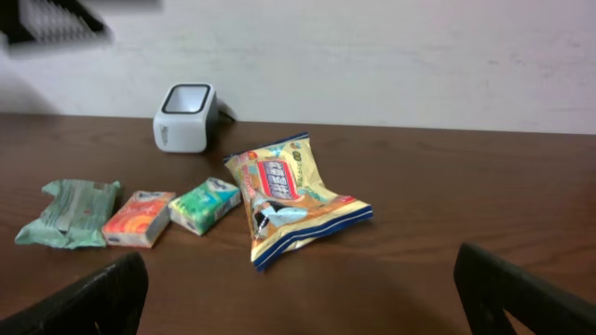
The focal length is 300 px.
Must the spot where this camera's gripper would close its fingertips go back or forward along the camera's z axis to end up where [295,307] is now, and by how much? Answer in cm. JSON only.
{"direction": "forward", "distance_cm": 16.7}

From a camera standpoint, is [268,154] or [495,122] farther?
[495,122]

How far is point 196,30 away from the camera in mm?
545

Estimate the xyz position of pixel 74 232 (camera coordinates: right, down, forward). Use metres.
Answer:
(-0.228, 0.068, 0.310)

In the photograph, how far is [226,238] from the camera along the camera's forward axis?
1.099 feet

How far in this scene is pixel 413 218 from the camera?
1.182 feet

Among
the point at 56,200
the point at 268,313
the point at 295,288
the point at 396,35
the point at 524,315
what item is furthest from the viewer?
the point at 396,35

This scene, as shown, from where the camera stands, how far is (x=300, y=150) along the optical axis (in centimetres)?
42.8

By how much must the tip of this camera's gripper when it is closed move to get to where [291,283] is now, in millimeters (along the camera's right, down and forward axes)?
(-3, 76, 189)

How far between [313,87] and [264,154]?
8.78 inches

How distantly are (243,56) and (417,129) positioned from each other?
1.176 feet

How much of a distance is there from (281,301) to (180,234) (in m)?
0.147

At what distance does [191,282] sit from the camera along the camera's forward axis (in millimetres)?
286

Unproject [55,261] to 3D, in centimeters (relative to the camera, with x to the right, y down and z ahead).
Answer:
(-24.8, 9.8, 31.0)

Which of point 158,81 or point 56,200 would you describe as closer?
point 56,200

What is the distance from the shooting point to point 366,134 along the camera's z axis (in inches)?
22.29

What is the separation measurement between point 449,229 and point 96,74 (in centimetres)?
68.9

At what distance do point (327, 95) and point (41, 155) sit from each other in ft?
1.669

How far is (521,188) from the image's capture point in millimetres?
413

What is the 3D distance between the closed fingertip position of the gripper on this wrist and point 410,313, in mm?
210

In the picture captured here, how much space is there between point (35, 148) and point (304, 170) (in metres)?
0.488

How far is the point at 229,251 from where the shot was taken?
12.55 inches

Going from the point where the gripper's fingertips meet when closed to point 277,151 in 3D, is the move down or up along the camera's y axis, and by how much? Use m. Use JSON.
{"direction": "up", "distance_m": 0.056}

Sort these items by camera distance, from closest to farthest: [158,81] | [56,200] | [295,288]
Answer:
[295,288]
[56,200]
[158,81]

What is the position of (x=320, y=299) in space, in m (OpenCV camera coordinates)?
(0.023, 0.119, 0.269)

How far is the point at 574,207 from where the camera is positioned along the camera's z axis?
376 mm
